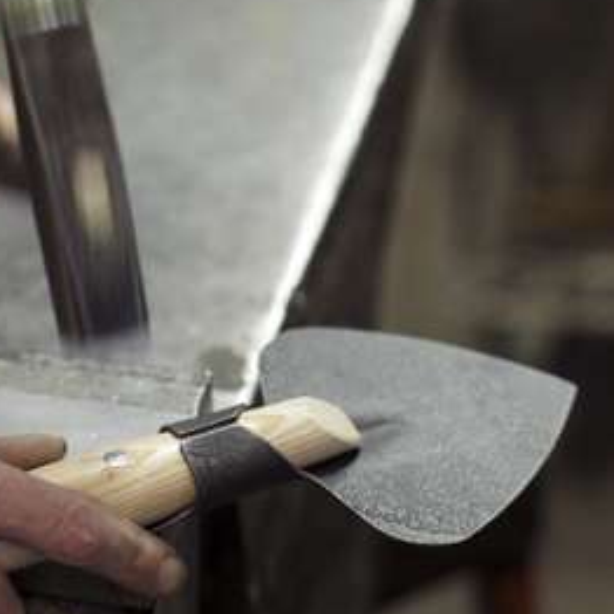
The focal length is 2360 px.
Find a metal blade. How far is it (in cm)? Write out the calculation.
Position in the image: (423, 427)
Edges: (261, 364), (537, 469)
Apparent size = √((537 - 261)² + (469 - 364)²) = 295 px
Actual size ≈ 9.2 cm
Depth = focal length × actual size / apparent size = 2360 × 9.2 / 295 = 73.6 cm
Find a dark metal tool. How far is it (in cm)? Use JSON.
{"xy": [73, 162], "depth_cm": 75.0}
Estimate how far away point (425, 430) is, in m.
0.73
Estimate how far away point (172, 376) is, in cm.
75.0
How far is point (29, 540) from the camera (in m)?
0.67
